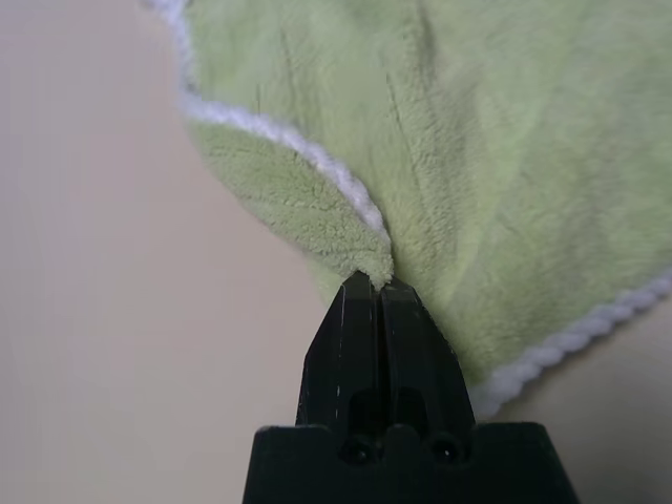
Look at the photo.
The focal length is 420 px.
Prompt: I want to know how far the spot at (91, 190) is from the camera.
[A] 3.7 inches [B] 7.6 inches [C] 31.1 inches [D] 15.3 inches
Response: B

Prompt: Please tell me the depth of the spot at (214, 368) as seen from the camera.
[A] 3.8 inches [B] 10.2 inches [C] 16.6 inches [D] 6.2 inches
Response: D

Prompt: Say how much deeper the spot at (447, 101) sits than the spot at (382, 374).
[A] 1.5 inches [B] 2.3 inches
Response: B

